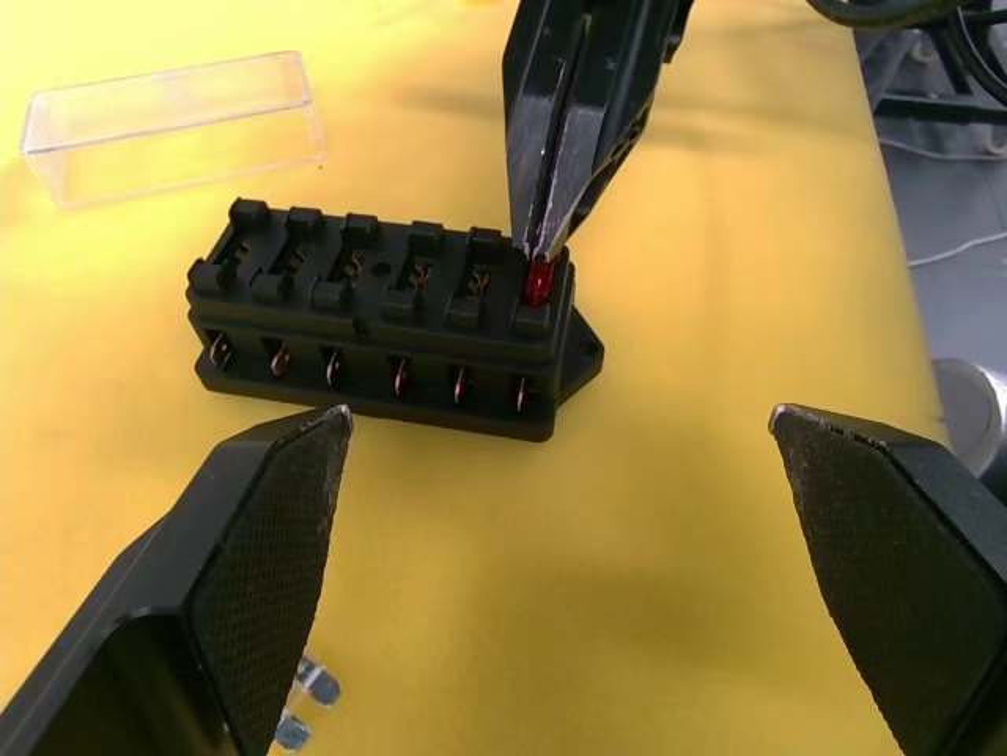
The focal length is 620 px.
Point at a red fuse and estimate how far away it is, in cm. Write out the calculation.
Location: (537, 282)
Endpoints: (534, 306), (544, 260)
Size in the image = √((544 - 534)² + (306 - 260)²) = 47 px
True size ≈ 1.1 cm
Depth = focal length × true size / size in the image = 620 × 1.1 / 47 = 14.5 cm
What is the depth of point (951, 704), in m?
0.062
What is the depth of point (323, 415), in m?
0.092
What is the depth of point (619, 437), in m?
0.157
